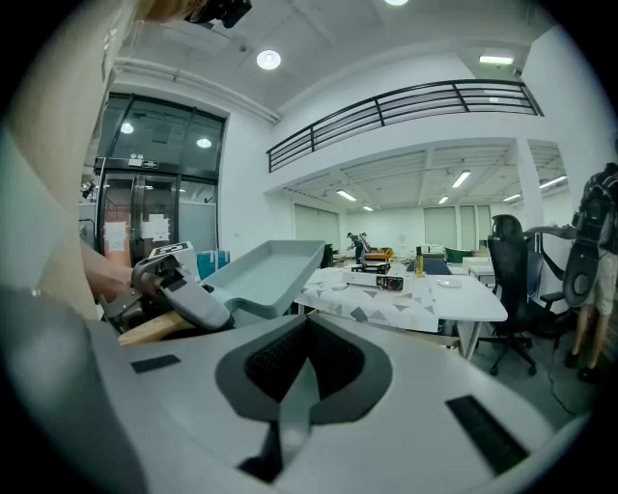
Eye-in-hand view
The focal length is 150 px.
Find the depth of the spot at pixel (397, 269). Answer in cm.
76.0
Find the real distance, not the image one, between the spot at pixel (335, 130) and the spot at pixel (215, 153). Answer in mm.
2950
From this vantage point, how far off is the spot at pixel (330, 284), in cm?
81.4
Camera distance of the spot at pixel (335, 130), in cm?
249.2
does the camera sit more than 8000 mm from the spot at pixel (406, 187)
No
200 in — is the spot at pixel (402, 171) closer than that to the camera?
Yes
